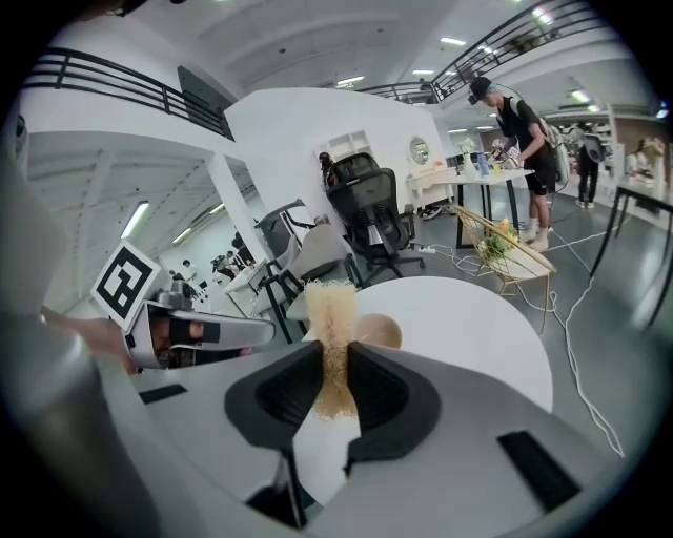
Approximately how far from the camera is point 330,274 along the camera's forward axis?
7.048 feet

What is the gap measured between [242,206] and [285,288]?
198.5 cm

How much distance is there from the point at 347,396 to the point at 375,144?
3485 millimetres

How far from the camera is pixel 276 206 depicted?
3005 mm

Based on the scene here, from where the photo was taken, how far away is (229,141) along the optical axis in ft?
7.270

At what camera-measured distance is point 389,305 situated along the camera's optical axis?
37.8cm

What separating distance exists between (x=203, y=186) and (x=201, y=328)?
4.615 meters

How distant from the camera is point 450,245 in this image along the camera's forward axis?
1.618 m

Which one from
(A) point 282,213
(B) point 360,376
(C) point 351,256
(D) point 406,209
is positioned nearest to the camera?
(B) point 360,376

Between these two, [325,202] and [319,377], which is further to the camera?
[325,202]

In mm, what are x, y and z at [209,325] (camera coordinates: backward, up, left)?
(-116, -54, 117)

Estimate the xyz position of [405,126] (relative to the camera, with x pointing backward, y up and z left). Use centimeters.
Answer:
(-238.9, 277.6, -133.2)

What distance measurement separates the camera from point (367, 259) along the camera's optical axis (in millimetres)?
1368

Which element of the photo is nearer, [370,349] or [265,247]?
[370,349]

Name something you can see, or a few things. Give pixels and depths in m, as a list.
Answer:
- bowl (382, 330): 0.288 m

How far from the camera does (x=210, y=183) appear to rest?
2.970 meters

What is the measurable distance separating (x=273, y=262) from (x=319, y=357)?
1517 millimetres

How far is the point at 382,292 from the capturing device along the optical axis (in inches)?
16.73
